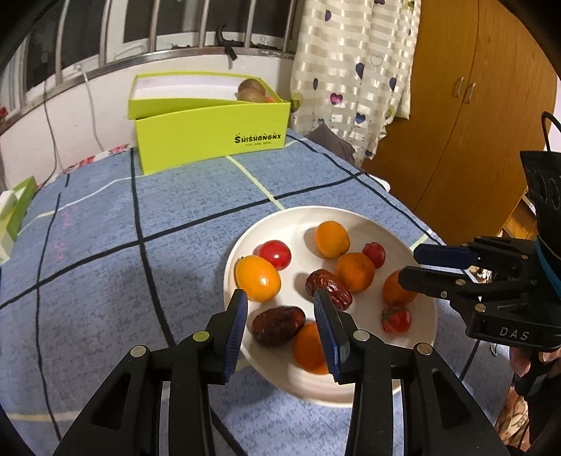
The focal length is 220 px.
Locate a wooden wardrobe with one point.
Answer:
(466, 105)

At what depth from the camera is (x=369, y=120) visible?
72.9cm

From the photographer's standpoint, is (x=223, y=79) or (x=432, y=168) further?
(x=432, y=168)

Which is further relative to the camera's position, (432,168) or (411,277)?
(432,168)

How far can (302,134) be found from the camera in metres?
0.675

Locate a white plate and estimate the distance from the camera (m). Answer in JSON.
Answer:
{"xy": [281, 221], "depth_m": 0.215}

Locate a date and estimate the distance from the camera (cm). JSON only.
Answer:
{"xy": [277, 324], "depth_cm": 13.9}

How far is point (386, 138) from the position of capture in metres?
0.852

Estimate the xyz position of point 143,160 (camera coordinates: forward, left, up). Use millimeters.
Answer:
(272, 213, 122)

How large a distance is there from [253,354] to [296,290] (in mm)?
73

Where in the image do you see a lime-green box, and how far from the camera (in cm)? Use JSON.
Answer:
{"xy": [210, 126], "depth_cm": 29.8}

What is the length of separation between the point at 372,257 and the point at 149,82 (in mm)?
477

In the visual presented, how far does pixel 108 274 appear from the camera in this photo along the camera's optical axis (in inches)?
6.44

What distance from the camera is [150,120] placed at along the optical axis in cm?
23.6

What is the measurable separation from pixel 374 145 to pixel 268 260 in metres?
0.903

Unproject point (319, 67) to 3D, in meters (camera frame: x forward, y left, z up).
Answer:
(0.505, -0.120, 0.526)

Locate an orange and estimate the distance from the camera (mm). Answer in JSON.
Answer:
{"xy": [394, 291], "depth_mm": 165}

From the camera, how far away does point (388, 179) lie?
93.9 centimetres

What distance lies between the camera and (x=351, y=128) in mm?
743

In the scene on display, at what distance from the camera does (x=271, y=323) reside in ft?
0.456

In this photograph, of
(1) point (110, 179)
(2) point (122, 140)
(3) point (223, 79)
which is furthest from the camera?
(2) point (122, 140)

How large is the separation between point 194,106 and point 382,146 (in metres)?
0.911
